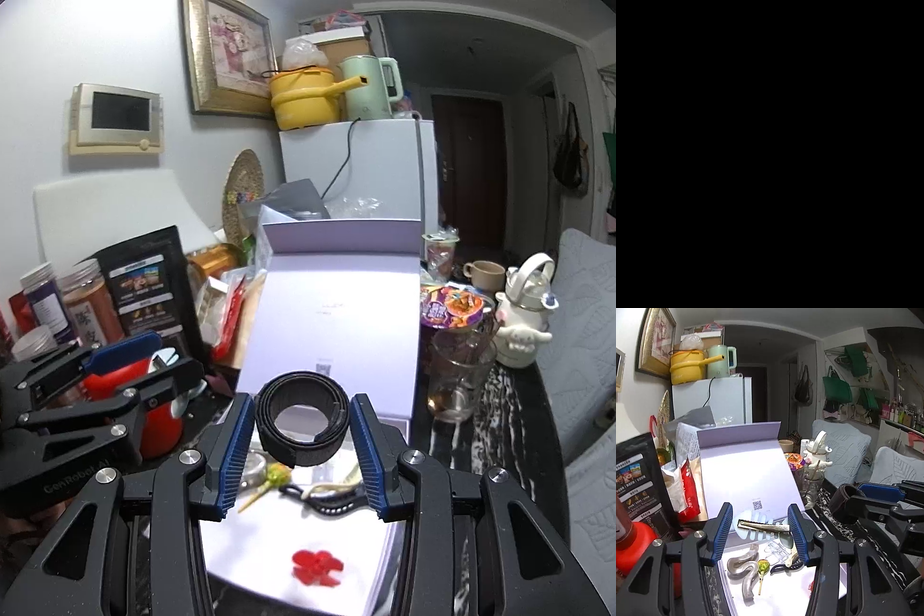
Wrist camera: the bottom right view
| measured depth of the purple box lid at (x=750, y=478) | 34cm |
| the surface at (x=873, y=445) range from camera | 180cm |
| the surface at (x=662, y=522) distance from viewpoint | 22cm |
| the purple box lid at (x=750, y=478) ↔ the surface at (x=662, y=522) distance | 22cm |
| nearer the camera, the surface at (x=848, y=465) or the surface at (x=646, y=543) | The surface at (x=646, y=543) |
